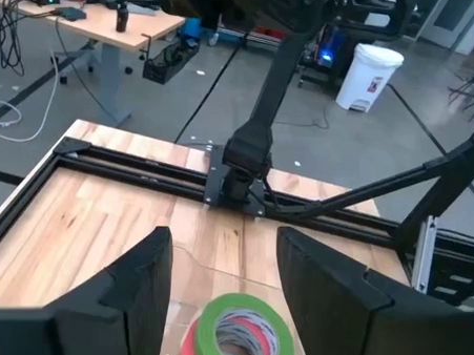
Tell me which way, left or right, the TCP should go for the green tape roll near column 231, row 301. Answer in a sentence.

The side of the gripper that the green tape roll near column 231, row 301 is on is the right.

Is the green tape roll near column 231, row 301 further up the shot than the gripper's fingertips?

No.

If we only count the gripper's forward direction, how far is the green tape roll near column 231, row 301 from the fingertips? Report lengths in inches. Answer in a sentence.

The green tape roll near column 231, row 301 lies ahead of the gripper tips, along the gripper axis, by 10.6in.

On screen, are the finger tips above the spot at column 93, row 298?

Yes.

